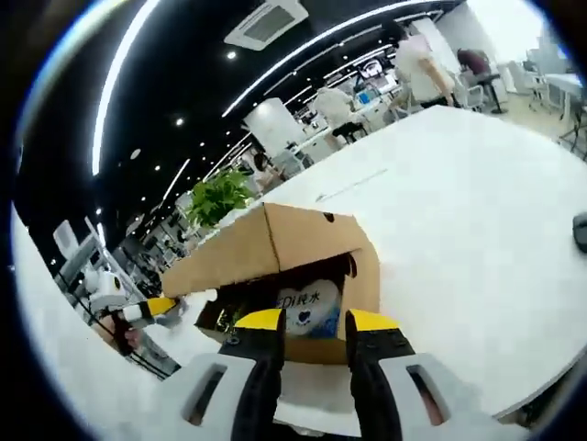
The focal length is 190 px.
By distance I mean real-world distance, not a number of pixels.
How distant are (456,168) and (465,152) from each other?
0.035 meters

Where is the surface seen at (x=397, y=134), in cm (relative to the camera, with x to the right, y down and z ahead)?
(31.9, -31.5, 57.5)

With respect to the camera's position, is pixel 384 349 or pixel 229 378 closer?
pixel 229 378

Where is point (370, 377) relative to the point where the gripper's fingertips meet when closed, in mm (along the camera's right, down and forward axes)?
(12, 1, -76)

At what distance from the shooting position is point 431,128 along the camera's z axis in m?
0.354

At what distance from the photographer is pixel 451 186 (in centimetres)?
23.4

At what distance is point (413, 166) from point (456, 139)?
0.143 m

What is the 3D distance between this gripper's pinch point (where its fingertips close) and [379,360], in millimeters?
71

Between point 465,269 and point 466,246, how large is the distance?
1.15 inches

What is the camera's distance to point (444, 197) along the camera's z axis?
244mm

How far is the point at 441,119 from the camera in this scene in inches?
12.34

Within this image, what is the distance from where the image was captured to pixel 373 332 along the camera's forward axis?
0.081 metres

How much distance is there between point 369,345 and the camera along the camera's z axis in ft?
0.233

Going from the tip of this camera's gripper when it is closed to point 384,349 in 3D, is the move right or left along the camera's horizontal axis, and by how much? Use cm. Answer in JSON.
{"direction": "right", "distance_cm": 2.3}

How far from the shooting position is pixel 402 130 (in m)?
0.549

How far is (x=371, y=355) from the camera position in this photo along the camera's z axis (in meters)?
0.064

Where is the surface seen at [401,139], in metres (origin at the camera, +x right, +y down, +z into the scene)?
(0.302, -0.272, 0.525)

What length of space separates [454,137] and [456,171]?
0.291ft

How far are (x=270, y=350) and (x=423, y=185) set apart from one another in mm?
371

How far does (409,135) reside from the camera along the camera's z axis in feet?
1.544

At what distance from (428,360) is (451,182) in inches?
11.25

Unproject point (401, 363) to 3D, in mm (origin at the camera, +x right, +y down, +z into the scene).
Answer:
(36, 53, 53)
